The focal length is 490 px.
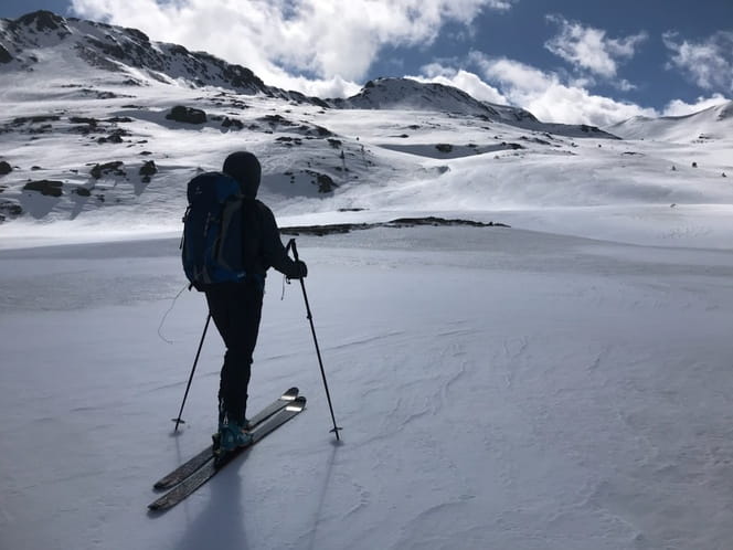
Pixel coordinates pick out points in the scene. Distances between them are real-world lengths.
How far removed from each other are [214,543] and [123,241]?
19.4 m

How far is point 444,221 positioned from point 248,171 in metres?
20.3

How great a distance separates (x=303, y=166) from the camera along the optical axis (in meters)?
51.1

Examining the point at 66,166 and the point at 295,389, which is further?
the point at 66,166

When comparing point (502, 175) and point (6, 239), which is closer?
point (6, 239)

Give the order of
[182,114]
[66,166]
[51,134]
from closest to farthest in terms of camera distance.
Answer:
[66,166], [51,134], [182,114]

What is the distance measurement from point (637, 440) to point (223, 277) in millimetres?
3338

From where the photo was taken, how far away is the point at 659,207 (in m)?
25.8

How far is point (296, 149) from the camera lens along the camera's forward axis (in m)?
56.1

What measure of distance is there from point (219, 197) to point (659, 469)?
3.52 meters

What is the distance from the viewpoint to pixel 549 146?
77.7 meters

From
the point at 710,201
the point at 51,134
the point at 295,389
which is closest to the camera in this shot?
the point at 295,389

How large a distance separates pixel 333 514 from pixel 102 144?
6257 cm

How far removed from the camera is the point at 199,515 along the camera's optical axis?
301 cm

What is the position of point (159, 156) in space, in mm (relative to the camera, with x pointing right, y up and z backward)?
(-21085, 12097, -50258)

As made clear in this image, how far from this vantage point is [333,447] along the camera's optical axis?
3.79m

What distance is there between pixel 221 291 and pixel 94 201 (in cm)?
4157

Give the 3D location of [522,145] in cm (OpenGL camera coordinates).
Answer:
(2384, 1980, -7534)

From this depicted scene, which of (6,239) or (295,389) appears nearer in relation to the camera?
(295,389)

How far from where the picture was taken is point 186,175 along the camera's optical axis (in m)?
45.3

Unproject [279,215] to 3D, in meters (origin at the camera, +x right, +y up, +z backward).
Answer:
(-7.10, 4.85, -40.46)

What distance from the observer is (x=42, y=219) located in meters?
35.4

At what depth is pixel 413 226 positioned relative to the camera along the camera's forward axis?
71.0 feet
